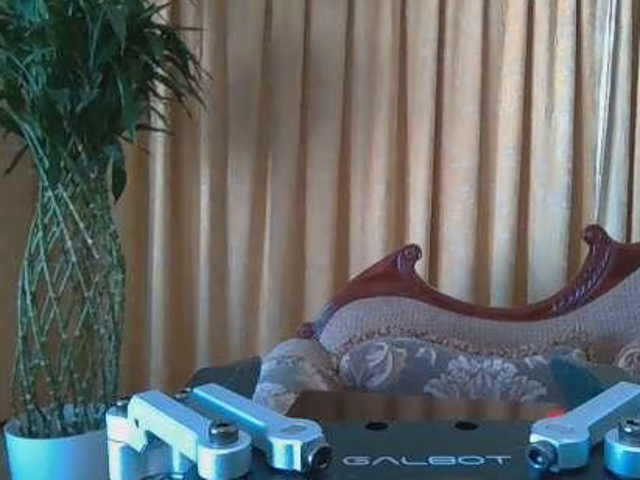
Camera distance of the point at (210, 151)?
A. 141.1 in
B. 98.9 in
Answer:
B
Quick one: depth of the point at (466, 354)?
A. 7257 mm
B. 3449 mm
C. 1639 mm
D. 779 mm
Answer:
C
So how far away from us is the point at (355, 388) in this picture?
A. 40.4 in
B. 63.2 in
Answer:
B
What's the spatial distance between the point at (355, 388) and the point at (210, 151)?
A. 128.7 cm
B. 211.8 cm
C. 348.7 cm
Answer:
A
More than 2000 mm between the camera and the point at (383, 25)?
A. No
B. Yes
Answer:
B
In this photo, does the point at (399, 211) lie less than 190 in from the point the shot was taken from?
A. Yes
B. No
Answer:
A
